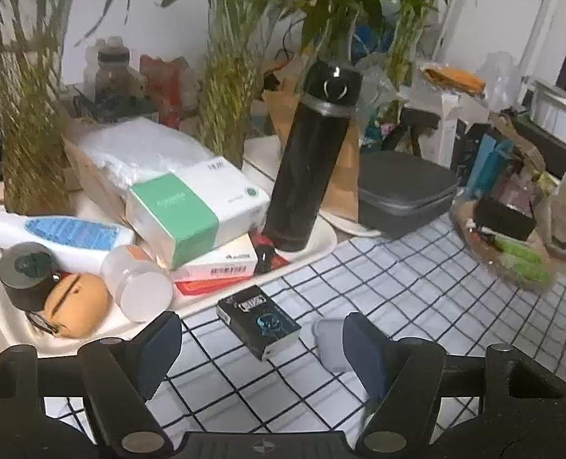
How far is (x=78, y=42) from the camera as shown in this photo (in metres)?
0.78

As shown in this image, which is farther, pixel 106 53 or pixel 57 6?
pixel 106 53

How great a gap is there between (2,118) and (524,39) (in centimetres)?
145.5

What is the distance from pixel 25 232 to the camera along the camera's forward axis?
366 millimetres

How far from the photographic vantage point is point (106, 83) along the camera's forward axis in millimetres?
740

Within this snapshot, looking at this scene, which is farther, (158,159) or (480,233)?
(480,233)

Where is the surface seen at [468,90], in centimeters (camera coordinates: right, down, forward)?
(46.8, -34.5, 90.8)

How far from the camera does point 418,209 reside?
0.58 meters

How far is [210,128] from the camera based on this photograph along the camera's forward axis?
1.731ft

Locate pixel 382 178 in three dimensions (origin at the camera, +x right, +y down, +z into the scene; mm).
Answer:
(153, -78, 611)

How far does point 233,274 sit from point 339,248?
17.8 cm

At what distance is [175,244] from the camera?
377mm

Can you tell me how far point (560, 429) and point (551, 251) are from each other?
2.711 ft

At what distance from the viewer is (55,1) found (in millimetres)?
301

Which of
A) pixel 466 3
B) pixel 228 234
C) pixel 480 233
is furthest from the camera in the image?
pixel 466 3

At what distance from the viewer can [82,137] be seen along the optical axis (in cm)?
46.0

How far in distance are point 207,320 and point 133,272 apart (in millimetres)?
99
